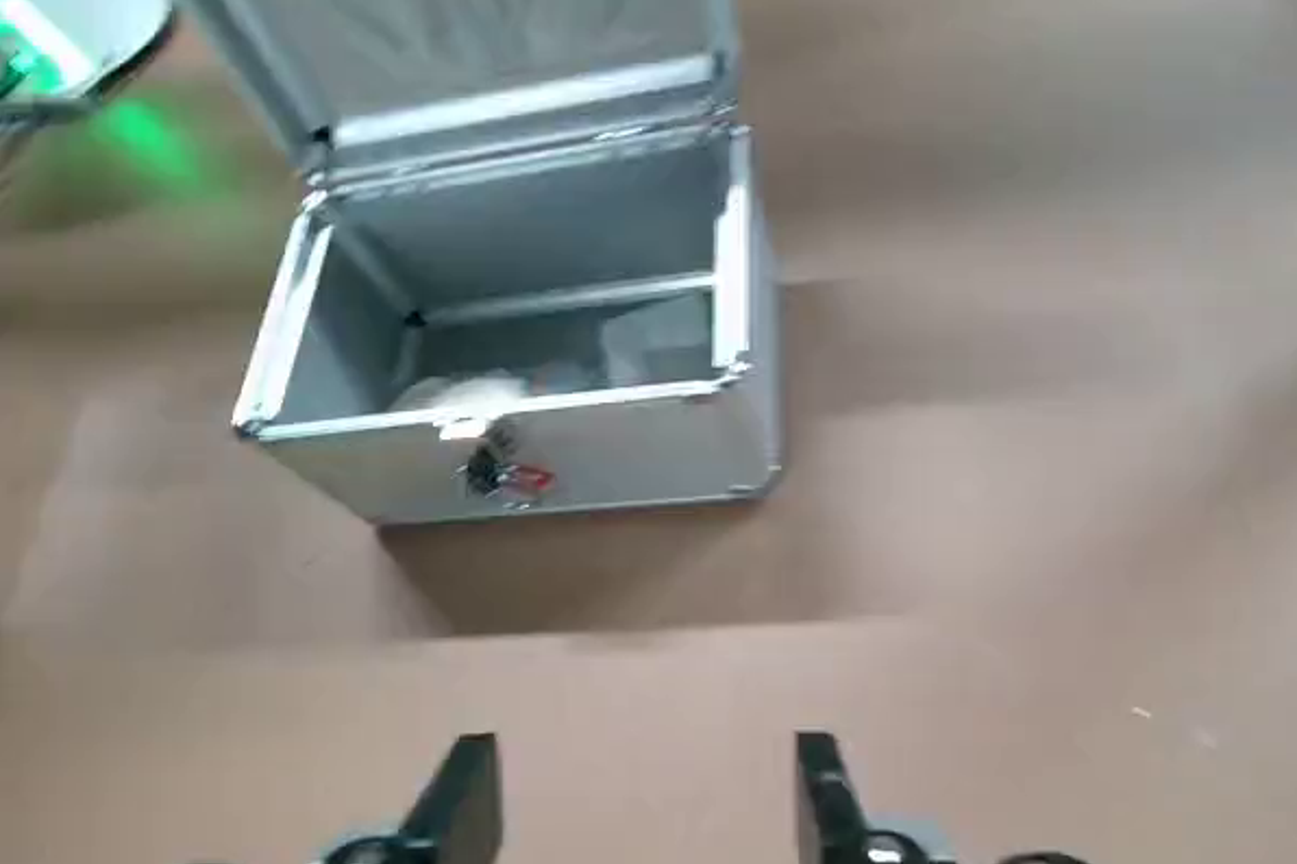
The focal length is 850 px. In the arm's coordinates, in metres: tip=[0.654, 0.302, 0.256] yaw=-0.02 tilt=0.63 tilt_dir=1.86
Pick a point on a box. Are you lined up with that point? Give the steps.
Box: pixel (521, 453)
Going straight down, the gripper lands at: (804, 847)
Error right in the image ≈ -0.115 m
Error up in the image ≈ 0.170 m
Image right, in the arm's axes = (cos(yaw), sin(yaw)) = (cos(-0.02), sin(-0.02)) = (1.000, -0.020)
Image up, in the arm's axes = (-sin(yaw), cos(yaw)) = (0.020, 1.000)
Move = error right × image right + error up × image up = -0.115 × (1.000, -0.020) + 0.170 × (0.020, 1.000) = (-0.112, 0.172) m
Goal = tip + move = (0.654, 0.302) + (-0.112, 0.172) = (0.542, 0.474) m
Length of the move = √((-0.112)² + 0.172²) = 0.205 m
Lined up (within 0.02 m)? 0.205 ≥ 0.02, so no
